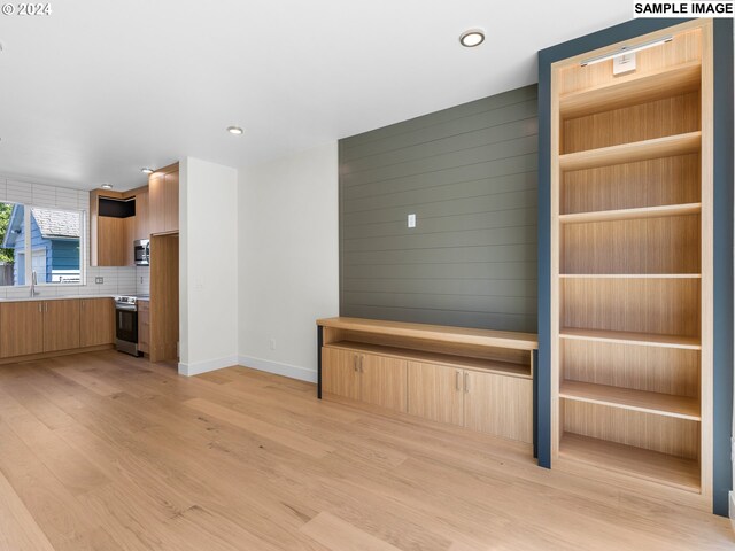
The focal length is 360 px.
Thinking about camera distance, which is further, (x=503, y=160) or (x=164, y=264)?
(x=164, y=264)

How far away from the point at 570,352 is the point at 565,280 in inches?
20.7

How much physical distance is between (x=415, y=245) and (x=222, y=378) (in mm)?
2810

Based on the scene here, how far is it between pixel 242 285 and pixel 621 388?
4.27m

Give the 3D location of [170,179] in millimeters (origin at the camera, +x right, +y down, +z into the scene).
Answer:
(-2566, -1249, 4750)

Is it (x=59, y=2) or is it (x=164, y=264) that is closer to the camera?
(x=59, y=2)

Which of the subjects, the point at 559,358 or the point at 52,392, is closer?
the point at 559,358

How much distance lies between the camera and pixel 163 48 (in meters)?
2.31

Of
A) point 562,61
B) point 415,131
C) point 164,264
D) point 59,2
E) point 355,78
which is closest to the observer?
point 59,2

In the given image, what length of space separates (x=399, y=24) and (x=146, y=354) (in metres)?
5.42

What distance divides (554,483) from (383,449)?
1.09 meters

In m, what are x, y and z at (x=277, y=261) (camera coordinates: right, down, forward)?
(-1.12, -0.18, 4.54)

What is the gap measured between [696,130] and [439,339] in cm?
211

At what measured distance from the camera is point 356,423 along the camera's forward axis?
3049 millimetres

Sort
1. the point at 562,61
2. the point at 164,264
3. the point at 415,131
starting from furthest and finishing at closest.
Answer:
the point at 164,264, the point at 415,131, the point at 562,61

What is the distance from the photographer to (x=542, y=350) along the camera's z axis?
2.36 meters

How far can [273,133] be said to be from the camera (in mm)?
3781

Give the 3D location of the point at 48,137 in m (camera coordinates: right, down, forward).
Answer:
(-3.28, -1.42, 3.75)

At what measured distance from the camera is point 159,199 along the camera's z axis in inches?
195

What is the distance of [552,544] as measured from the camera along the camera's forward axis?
5.55 feet

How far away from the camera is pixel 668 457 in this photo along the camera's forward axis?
2.28 meters

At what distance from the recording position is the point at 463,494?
6.84ft

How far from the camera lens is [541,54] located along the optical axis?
2.35 metres
